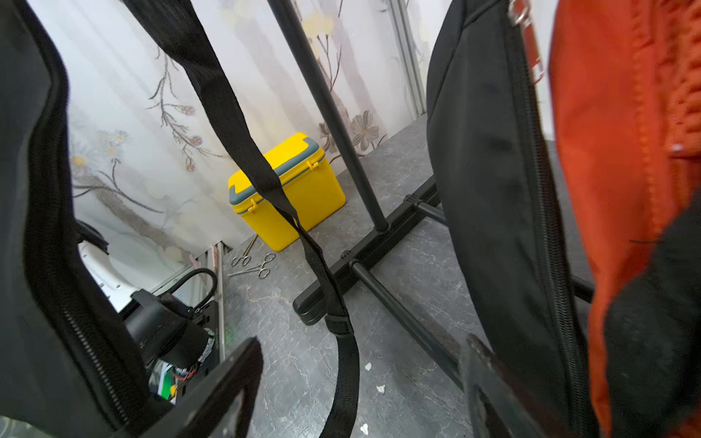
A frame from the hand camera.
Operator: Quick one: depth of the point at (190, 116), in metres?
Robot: 0.580 metres
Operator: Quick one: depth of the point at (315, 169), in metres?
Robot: 0.528 metres
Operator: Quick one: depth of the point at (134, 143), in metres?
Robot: 0.556 metres
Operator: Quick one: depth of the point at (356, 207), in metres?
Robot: 0.580 metres
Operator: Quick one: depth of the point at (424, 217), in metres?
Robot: 0.464 metres
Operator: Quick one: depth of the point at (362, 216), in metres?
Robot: 0.547 metres
